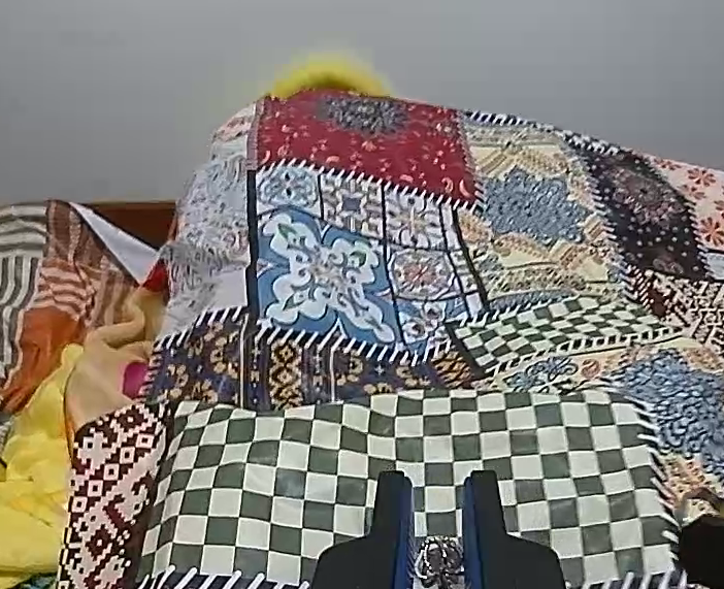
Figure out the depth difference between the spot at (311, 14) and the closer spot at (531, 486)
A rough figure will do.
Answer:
99 centimeters.
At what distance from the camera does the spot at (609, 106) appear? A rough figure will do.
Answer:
142 centimeters.
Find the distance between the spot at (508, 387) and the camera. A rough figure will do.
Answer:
43 centimeters.
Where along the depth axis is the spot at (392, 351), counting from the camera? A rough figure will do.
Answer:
50 centimeters.
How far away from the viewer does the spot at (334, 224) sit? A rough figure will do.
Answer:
57 centimeters.
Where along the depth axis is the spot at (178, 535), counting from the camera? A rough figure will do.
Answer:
26 centimeters.
